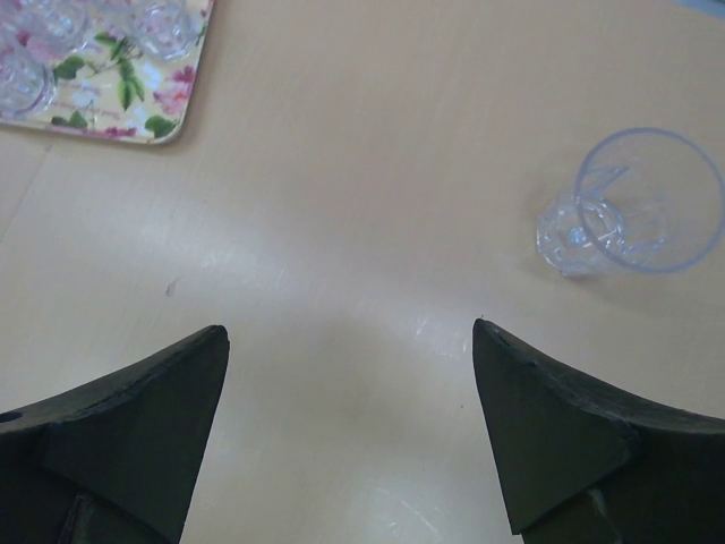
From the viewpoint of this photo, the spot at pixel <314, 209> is 34 centimeters away.
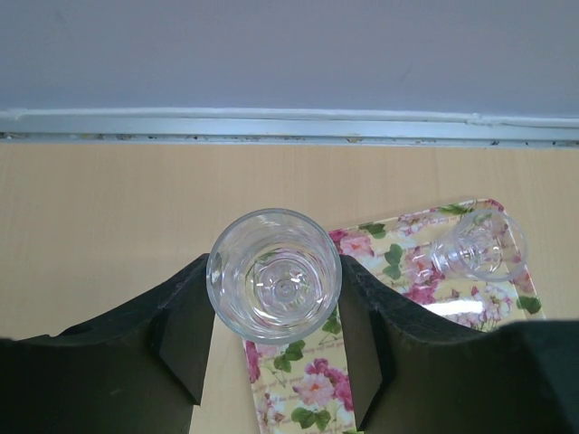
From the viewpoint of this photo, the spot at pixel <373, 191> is 39 centimeters away.
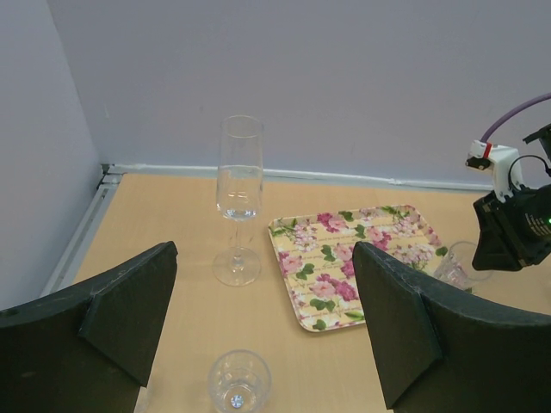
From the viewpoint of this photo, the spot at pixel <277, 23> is 53 centimeters away.
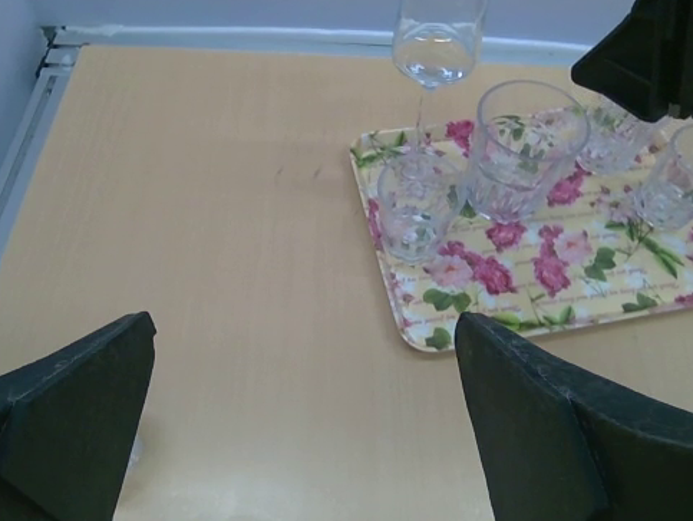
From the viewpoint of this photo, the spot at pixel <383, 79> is 57 centimeters away.
